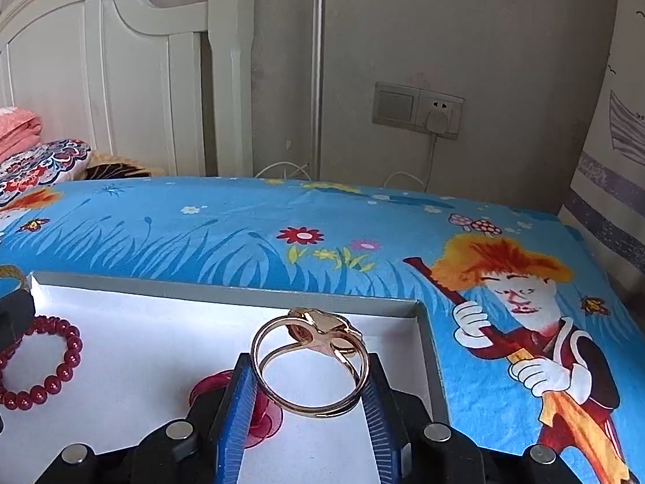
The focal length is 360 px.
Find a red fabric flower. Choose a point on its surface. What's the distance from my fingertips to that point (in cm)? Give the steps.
Where the fingertips would meet: at (311, 376), depth ≈ 12.9 cm
Red fabric flower: at (304, 236), depth ≈ 32.4 cm
Ahead = object depth - fingertip depth = 32.4 - 12.9 = 19.5 cm
Right of the fingertips ≈ -0.5 cm
Down from the fingertips ≈ -7.4 cm
Total distance = sqrt(ahead^2 + right^2 + down^2) = sqrt(19.5^2 + (-0.5)^2 + (-7.4)^2) = 20.9 cm
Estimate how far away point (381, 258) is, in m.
0.300
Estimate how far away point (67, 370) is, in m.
0.177
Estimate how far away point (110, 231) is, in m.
0.325
